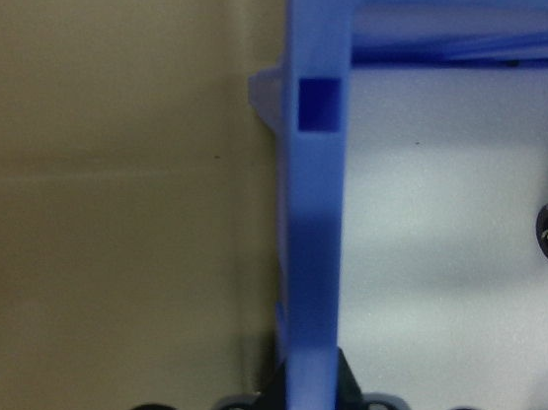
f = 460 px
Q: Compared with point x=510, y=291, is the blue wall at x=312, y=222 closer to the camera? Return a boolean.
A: true
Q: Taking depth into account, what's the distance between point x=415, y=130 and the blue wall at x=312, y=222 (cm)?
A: 13.1 cm
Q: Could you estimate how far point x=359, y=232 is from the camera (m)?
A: 0.230 m
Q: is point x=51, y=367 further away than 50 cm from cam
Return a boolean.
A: false
